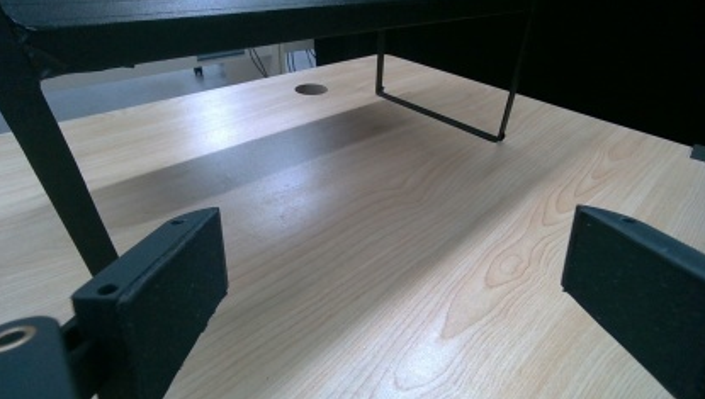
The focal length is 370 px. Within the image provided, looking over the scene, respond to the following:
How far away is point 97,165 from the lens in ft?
0.89

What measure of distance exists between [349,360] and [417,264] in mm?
68

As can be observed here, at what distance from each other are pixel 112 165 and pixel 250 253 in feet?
0.50

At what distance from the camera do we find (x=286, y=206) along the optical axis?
24.0 centimetres

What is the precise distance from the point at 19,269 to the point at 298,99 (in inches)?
11.09

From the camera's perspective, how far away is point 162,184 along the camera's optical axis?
255 millimetres

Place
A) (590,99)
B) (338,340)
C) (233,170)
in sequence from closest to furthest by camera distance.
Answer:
(338,340)
(233,170)
(590,99)

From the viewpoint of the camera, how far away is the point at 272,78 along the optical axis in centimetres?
45.7

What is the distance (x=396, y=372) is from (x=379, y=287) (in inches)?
1.78

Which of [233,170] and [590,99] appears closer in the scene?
[233,170]

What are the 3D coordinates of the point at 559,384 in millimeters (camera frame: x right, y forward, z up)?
(83, 147, -74)

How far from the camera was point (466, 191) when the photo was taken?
0.868ft

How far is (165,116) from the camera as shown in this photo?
348 millimetres

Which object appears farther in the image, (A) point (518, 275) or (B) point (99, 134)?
(B) point (99, 134)

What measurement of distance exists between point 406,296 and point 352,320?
30 millimetres

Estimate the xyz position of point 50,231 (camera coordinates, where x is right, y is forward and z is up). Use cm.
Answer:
(-17.3, 21.0, -1.8)

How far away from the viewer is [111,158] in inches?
11.04

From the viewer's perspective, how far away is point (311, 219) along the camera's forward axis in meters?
0.23

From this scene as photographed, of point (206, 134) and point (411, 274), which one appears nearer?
point (411, 274)

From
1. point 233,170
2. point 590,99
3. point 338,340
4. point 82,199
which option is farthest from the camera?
point 590,99

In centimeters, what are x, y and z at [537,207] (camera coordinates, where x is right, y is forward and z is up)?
(12.7, 25.1, -0.6)

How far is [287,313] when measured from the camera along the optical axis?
0.560ft

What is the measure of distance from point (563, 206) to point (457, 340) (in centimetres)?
14.7
